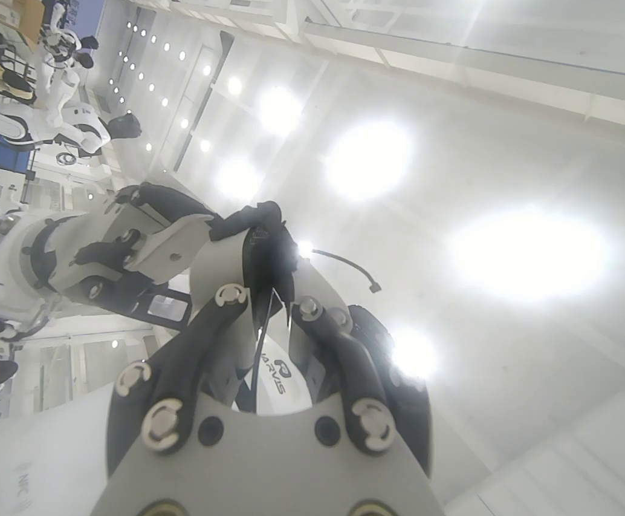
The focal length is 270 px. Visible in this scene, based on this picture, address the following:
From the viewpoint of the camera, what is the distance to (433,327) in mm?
4109

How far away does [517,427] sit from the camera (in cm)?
390.3

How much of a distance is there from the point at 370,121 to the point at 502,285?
288.3cm

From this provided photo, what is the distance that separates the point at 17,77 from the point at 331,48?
4436 mm

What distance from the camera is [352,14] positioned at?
4216 millimetres

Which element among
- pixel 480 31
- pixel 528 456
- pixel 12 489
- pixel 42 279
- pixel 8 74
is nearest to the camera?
pixel 42 279

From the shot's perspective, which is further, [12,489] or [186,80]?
[186,80]

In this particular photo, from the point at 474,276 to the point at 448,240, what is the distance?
55.3 centimetres

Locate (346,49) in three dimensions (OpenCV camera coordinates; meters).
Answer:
(0.512, -3.406, 4.260)

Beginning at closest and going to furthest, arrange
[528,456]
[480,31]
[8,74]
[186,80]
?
[8,74]
[480,31]
[528,456]
[186,80]

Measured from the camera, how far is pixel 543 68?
3.209 meters

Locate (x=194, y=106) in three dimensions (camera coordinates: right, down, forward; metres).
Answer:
(-2.708, -3.459, 5.558)

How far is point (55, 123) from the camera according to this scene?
4.982 feet

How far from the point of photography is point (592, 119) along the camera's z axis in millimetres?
3349

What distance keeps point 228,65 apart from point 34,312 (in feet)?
21.906

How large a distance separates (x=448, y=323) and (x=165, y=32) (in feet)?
27.945

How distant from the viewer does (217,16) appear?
15.847ft

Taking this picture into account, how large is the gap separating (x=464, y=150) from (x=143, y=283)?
446.3cm

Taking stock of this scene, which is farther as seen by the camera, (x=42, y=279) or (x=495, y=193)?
(x=495, y=193)

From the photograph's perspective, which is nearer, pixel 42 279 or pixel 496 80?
pixel 42 279

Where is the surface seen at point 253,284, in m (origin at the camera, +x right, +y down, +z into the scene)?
(-0.024, 0.010, 0.104)

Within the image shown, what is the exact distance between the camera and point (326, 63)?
4414 millimetres

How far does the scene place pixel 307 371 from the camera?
91 millimetres
